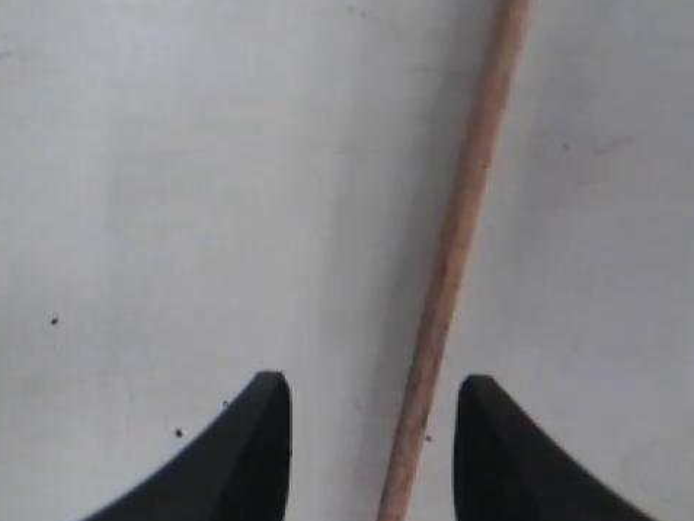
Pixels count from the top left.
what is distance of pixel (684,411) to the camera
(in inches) 6.4 in.
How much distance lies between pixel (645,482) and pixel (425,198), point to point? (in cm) 8.8 cm.
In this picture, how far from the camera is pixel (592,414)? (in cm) 16.2 cm.
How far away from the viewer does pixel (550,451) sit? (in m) 0.091 m.
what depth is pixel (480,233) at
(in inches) 5.7 in.
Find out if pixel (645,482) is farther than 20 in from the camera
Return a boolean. False
